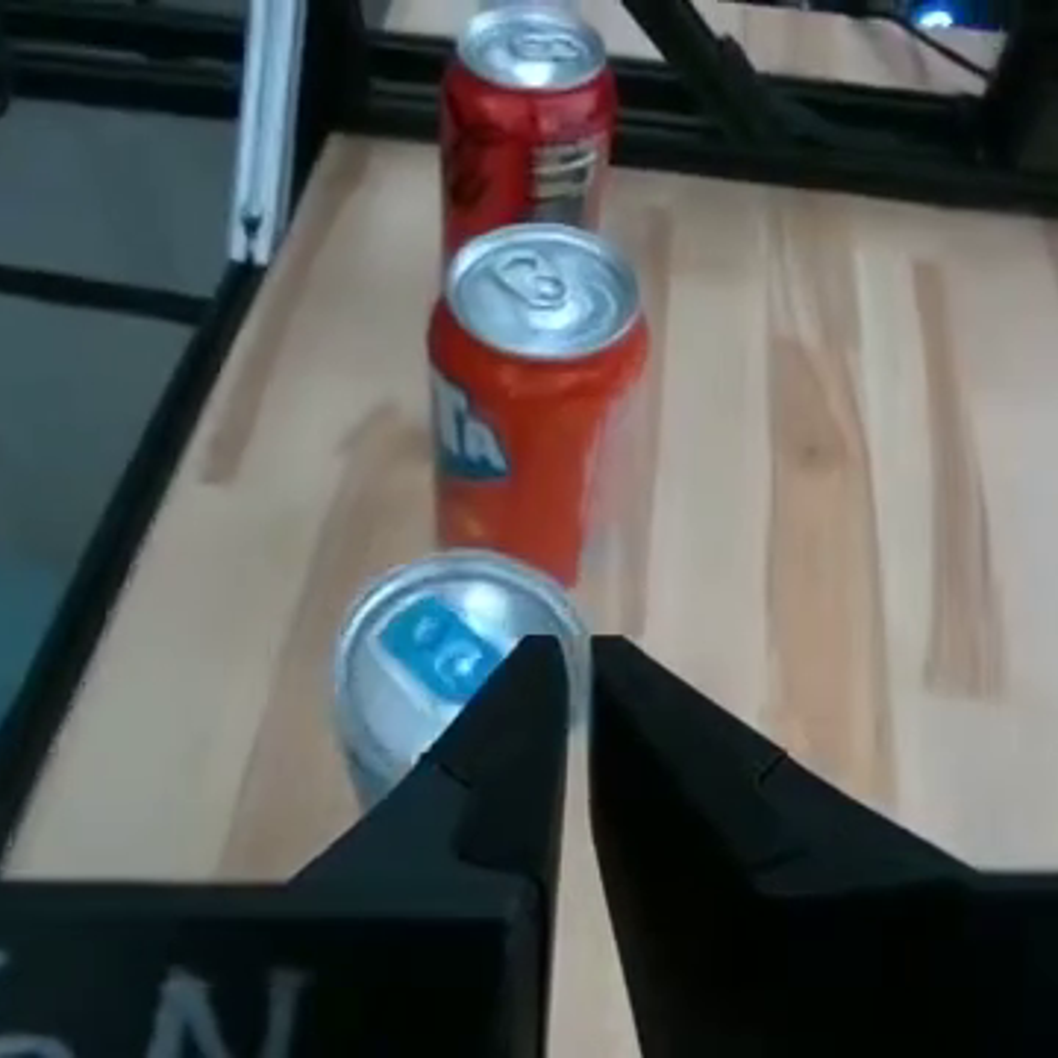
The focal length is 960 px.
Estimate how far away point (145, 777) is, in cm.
30.7
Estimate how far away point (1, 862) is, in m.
0.290
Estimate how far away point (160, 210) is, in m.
1.708
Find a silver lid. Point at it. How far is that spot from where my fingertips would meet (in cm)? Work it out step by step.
Where the fingertips would meet: pixel (591, 685), depth: about 10.9 cm
Silver lid: pixel (542, 280), depth: about 26.9 cm
Ahead = object depth - fingertip depth = 26.9 - 10.9 = 16.0 cm
Right of the fingertips: about 0.2 cm
Down from the fingertips: about -8.6 cm
Straight-line distance = sqrt(ahead^2 + right^2 + down^2) = sqrt(16.0^2 + 0.2^2 + (-8.6)^2) = 18.2 cm
